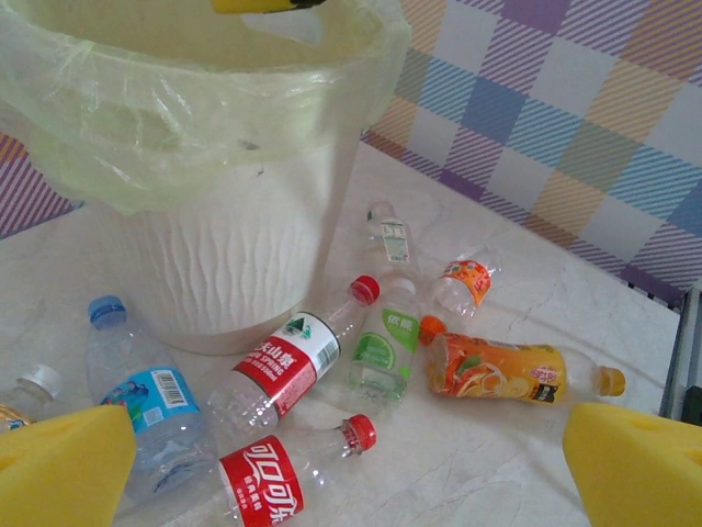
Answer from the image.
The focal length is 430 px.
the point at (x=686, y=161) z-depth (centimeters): 58.8
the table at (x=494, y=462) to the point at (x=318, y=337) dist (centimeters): 20.7
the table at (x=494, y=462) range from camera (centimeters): 41.0
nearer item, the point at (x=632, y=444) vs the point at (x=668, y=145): point at (x=632, y=444)
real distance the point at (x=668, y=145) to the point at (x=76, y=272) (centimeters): 78.2
